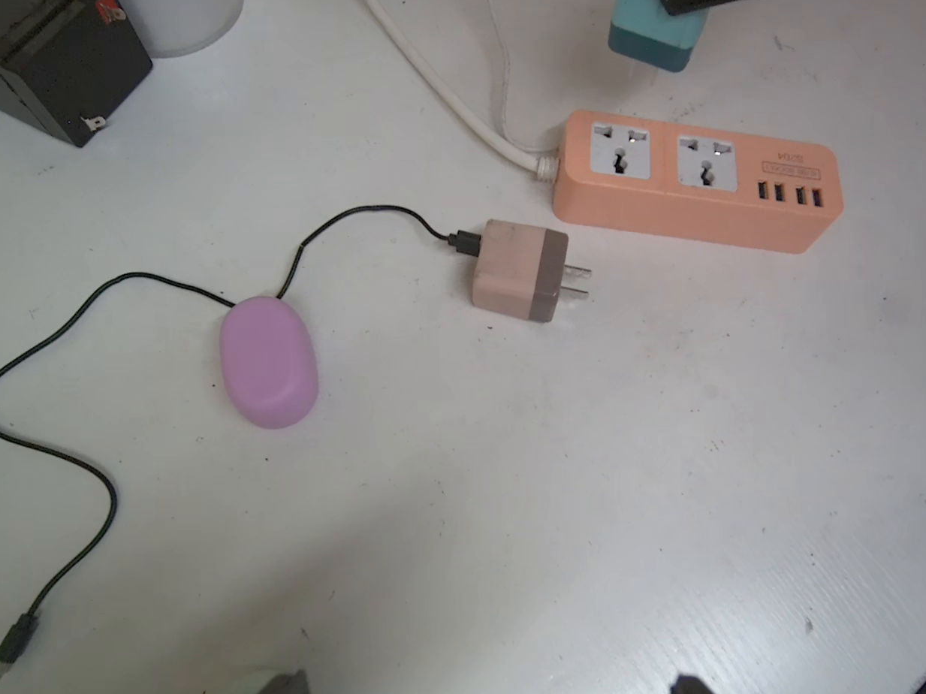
Input: Listing the connector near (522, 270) and the orange power strip by position from left to right, someone accidentally reversed the order. Which ended up first, the connector or the orange power strip?
Output: the orange power strip
Input: If this photo were flipped left-to-right, would the connector be to the right or left of the orange power strip?
Output: right
